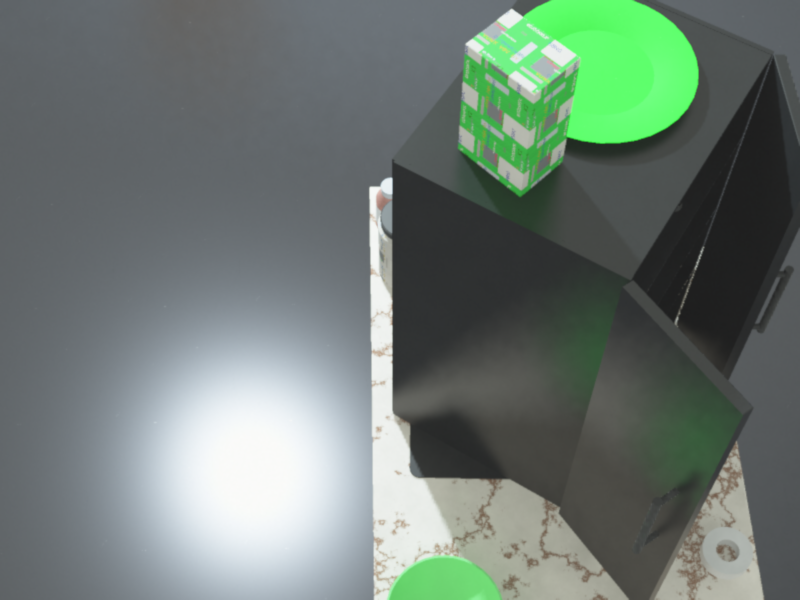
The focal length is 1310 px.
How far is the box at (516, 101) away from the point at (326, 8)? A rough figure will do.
Close to 2.2m.
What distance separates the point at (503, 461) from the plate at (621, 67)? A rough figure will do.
approx 0.6m
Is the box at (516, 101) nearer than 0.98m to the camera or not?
no
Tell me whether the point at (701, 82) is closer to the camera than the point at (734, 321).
yes
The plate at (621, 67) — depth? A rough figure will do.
Somewhere near 1.5m.
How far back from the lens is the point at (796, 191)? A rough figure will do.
1.4m.
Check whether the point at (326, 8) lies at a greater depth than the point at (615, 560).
yes
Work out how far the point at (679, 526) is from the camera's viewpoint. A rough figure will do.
It's 1.5m away.
